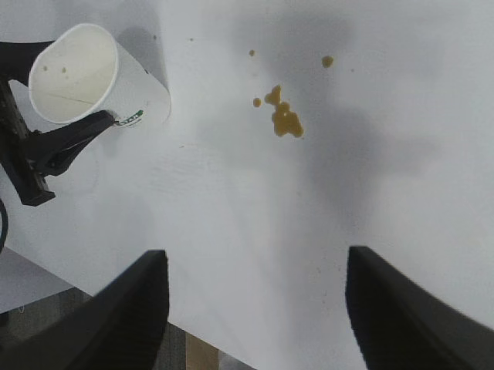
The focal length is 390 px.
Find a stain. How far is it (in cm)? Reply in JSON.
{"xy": [285, 119], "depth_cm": 34.8}
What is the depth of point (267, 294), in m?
0.37
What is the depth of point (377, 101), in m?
0.30
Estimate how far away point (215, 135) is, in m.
0.39
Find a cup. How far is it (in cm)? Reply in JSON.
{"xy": [85, 75], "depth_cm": 35.7}
